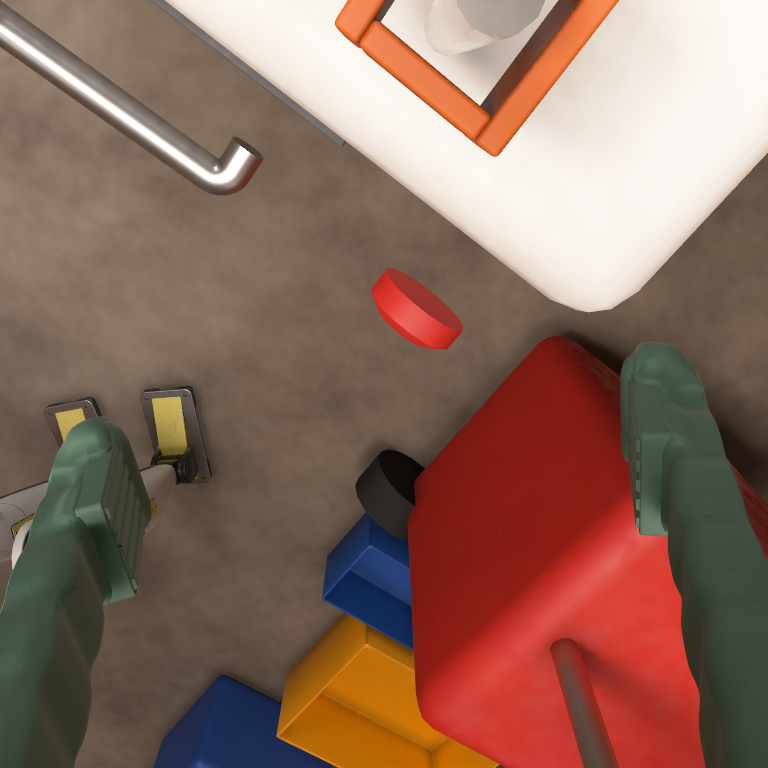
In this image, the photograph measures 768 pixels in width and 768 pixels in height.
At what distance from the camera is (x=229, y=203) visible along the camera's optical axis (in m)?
1.223

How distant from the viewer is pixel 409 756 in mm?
1750

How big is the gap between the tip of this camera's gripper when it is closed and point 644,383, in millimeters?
67

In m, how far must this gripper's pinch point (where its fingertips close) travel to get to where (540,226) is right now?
0.264

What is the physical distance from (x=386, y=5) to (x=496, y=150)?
6.2 centimetres

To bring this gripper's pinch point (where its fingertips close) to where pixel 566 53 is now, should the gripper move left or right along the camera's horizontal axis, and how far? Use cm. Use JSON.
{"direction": "right", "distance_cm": 6.2}

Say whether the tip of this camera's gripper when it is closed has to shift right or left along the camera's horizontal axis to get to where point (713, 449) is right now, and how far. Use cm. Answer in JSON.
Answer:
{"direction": "right", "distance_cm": 6.5}

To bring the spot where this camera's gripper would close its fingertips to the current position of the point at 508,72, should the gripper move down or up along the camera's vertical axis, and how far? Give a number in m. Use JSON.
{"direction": "up", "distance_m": 0.133}

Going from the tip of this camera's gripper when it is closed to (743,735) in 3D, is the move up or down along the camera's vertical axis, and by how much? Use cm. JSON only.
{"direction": "down", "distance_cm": 2.6}

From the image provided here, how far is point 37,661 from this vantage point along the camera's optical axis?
0.103 metres

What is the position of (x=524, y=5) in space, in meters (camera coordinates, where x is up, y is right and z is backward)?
(0.104, 0.038, -0.183)

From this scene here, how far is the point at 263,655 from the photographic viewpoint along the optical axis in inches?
66.29

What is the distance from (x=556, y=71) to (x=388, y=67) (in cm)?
5.6

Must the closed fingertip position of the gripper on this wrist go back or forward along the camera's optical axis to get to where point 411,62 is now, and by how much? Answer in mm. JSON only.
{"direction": "forward", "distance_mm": 44}

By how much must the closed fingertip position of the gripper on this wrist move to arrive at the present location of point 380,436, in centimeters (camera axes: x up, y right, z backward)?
(-9.9, -0.5, -124.7)

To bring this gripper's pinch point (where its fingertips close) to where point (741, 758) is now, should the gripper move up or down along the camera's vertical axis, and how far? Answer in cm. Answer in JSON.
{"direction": "down", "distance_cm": 2.8}

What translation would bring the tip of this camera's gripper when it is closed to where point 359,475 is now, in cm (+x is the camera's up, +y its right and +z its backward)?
(-18.7, -5.1, -128.7)

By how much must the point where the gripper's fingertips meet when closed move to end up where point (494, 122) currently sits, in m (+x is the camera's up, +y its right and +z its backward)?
(0.102, 0.040, -0.052)

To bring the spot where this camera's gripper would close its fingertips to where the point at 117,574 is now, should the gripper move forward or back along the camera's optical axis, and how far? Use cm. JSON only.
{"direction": "back", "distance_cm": 3.1}
